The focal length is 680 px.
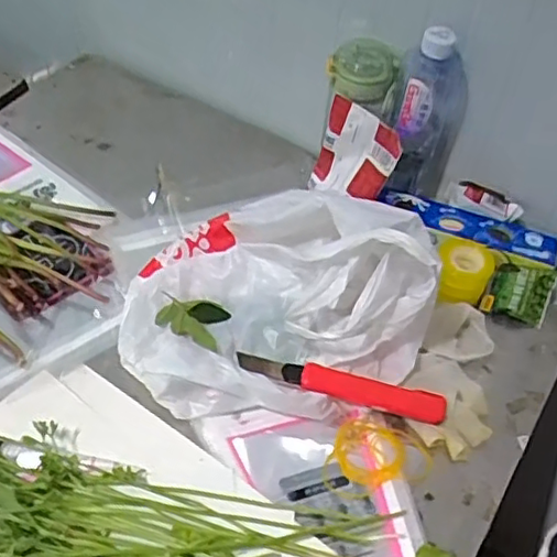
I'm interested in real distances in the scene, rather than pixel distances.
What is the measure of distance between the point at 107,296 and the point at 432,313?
358 mm

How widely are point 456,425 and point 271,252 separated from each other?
0.824 ft

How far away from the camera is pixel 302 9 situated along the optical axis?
94.6cm

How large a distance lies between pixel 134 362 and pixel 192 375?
0.07 metres

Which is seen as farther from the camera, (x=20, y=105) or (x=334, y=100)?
(x=20, y=105)

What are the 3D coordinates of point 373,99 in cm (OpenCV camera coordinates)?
(10.9, -20.3, 79.2)

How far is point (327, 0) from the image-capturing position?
2.931ft

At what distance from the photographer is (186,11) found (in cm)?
111.4

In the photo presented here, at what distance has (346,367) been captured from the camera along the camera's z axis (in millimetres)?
689

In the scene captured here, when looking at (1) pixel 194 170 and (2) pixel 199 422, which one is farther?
(1) pixel 194 170

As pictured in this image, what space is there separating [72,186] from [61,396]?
1.065 feet

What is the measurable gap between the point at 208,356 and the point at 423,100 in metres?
0.35

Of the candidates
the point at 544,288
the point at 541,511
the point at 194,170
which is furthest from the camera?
the point at 541,511

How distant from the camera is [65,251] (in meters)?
0.79

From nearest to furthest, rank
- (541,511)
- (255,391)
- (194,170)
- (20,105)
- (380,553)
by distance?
(380,553) → (255,391) → (194,170) → (20,105) → (541,511)

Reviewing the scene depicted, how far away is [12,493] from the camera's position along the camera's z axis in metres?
0.57

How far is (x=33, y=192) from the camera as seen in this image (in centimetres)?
88.4

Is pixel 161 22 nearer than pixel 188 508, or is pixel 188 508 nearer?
pixel 188 508

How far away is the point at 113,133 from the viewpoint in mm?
948

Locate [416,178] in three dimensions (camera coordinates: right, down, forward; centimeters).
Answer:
(17.4, -12.4, 86.8)

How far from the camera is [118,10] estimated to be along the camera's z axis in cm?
117.6

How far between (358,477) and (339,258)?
0.21m

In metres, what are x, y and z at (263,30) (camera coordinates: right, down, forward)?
(-0.022, -0.371, 1.052)
